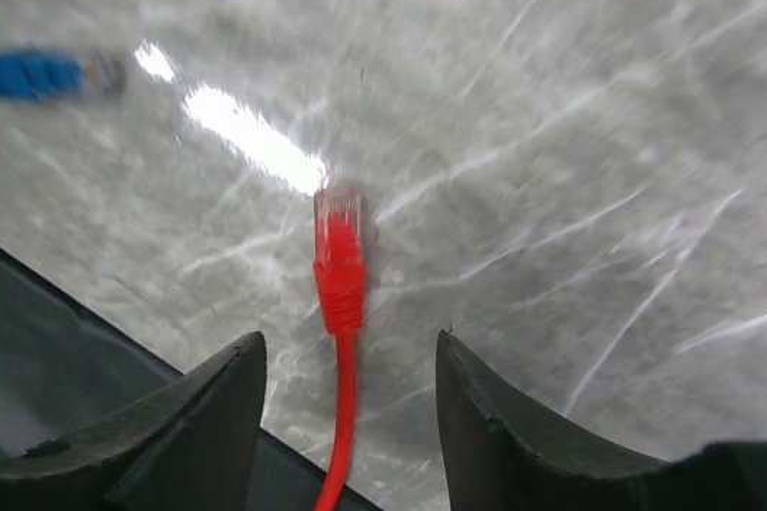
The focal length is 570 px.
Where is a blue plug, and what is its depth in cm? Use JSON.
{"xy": [22, 74], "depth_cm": 16.3}
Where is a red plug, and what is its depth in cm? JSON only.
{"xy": [339, 262], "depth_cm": 16.4}
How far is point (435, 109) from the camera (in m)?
0.159
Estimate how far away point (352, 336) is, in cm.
17.7
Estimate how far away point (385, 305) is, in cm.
17.7
